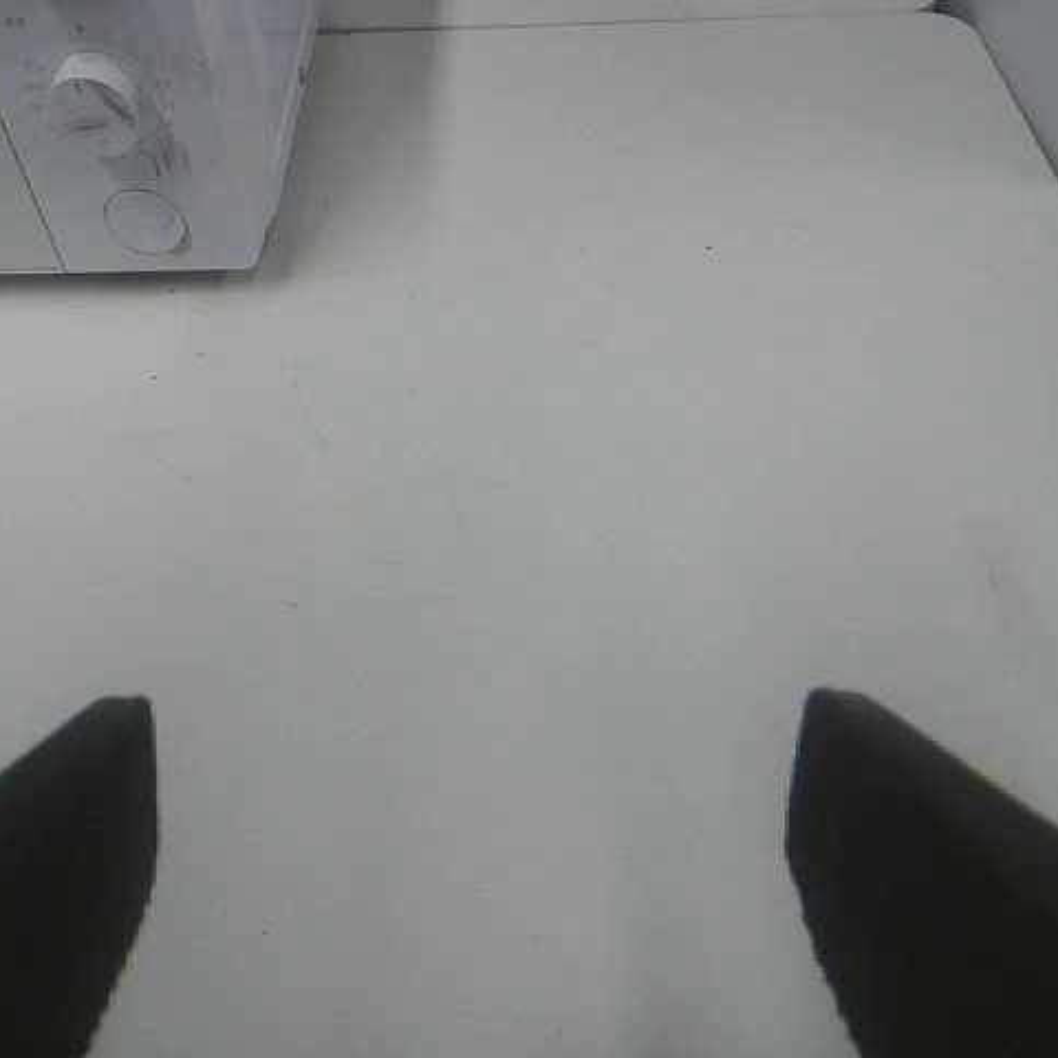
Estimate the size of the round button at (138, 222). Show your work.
True size ≈ 3.5 cm
Edge pixels: (106, 222), (184, 222)
Size in pixels = 184 - 106 = 78 px
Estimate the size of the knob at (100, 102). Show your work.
True size ≈ 3.7 cm
Edge pixels: (77, 144), (123, 64)
Size in pixels = √((123 - 77)² + (144 - 64)²) = 92 px
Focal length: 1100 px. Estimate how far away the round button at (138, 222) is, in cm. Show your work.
Distance = focal length · true size / size in pixels = 1100 · 3.5 / 78 = 49.4 cm
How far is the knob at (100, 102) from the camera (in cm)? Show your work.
Distance = focal length · true size / size in pixels = 1100 · 3.7 / 92 = 44.2 cm
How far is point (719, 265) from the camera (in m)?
0.539
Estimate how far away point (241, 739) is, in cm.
38.9
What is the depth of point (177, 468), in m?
0.470
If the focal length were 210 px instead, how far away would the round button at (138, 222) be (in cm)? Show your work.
Distance = focal length · true size / size in pixels = 210 · 3.5 / 78 = 9.4 cm
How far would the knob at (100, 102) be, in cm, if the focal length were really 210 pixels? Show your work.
Distance = focal length · true size / size in pixels = 210 · 3.7 / 92 = 8.4 cm
